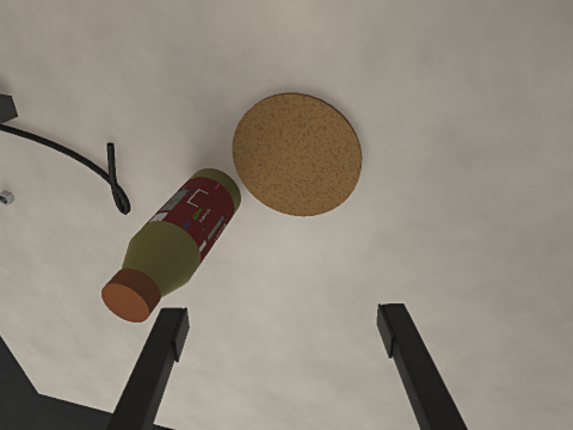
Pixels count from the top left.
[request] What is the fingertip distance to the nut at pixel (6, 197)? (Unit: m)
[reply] ~0.358 metres.
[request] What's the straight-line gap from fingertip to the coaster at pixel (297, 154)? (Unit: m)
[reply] ~0.147 metres.
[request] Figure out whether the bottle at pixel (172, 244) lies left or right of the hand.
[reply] Left.
